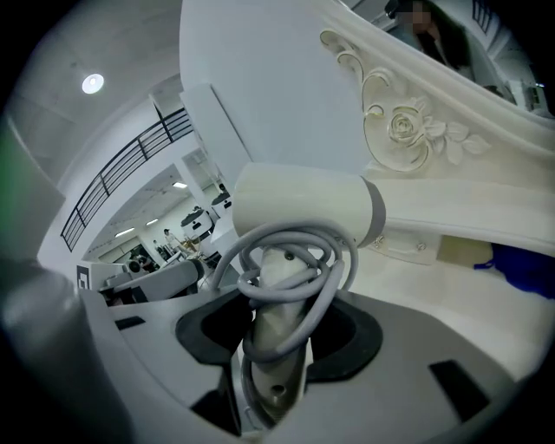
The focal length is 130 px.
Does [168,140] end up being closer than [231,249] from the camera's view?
No

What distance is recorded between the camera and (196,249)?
6.890ft

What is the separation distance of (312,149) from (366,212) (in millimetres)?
374

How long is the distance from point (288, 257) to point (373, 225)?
8.0 cm

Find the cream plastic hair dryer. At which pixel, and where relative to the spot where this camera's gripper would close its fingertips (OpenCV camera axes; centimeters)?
(299, 209), offset (2.2, -6.2, -0.9)

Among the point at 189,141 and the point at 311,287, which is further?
the point at 189,141

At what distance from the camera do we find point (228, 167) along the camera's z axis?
88.4 centimetres

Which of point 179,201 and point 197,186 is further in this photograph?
point 179,201

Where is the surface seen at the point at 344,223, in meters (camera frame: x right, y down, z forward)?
(0.052, 0.001, 0.098)

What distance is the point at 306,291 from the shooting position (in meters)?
0.08

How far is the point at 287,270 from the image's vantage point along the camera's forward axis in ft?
0.30

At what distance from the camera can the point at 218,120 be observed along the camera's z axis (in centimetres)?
76.9

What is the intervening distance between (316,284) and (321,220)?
4.4 centimetres

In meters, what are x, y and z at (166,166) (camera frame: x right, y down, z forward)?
(-2.614, -1.296, 2.358)

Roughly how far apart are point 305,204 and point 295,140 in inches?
17.08

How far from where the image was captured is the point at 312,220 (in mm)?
91

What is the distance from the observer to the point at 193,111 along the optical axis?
69.5 centimetres

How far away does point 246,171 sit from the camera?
0.10m

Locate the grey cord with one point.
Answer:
(337,271)
